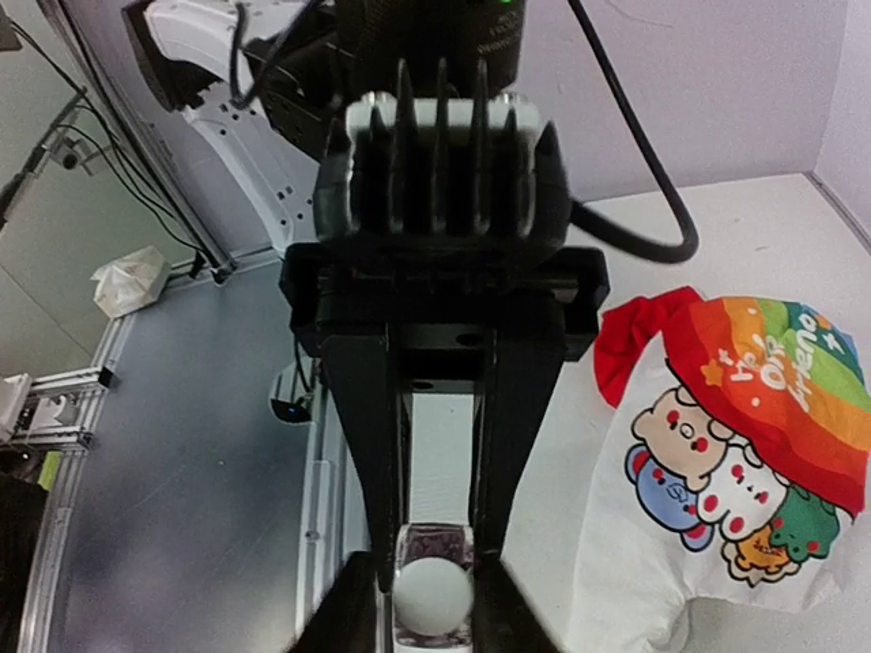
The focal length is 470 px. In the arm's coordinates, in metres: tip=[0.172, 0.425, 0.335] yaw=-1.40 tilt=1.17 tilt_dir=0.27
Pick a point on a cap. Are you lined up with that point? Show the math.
Cap: at (433, 596)
Going straight down, the gripper lands at: (435, 561)
Offset right in the image ≈ 0.001 m
Offset up in the image ≈ -0.008 m
Image right, in the arm's axes = (cos(yaw), sin(yaw)) = (cos(-1.40), sin(-1.40)) = (0.170, -0.985)
Image up, in the arm's axes = (-sin(yaw), cos(yaw)) = (0.985, 0.170)
Move = offset right × image right + offset up × image up = 0.001 × (0.170, -0.985) + (-0.008) × (0.985, 0.170) = (-0.008, -0.002) m
Goal = tip + move = (0.172, 0.425) + (-0.008, -0.002) = (0.164, 0.423) m
Length of the move = √((-0.008)² + (-0.002)²) = 0.008 m
Lined up (within 0.02 m)? 0.008 < 0.02, so yes
